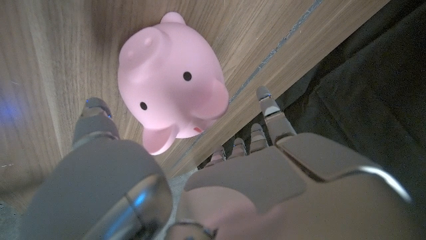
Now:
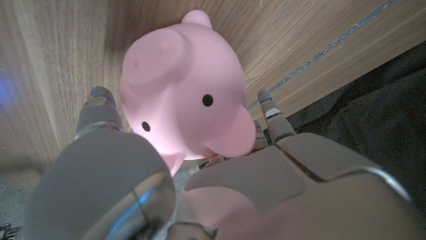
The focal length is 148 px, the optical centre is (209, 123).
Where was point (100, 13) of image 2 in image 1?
[98, 25]
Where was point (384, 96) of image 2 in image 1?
[347, 69]
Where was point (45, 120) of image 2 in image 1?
[51, 130]
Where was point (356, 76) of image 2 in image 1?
[322, 56]
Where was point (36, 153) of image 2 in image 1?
[40, 167]
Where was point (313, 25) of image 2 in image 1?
[272, 15]
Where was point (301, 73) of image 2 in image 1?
[272, 58]
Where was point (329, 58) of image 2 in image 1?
[294, 42]
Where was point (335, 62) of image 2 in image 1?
[300, 45]
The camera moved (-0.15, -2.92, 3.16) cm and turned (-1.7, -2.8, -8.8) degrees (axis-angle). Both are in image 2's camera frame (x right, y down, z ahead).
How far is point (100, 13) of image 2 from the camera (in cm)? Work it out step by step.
Same point in image 1: (98, 25)
Lens distortion: small, but non-square pixels can throw off triangulation
Depth by eye ≈ 11.8 cm
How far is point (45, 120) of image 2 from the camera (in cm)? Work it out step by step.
Same point in image 1: (51, 130)
Lens distortion: small
Corrected for the turn = (51, 130) rotated by (1.7, 2.8, 8.8) degrees = (67, 103)
Shift in x = 67 - 45 = 22 px
Pixels from centre = 67 - 209 = -142 px
Depth = (focal length * move right - pixels from centre * move ahead) / shift = (148 * (-0.15) - (-142) * 3.16) / 22 = (-22.2 - (-448.72)) / 22 = 426.52 / 22 = 19.4 cm
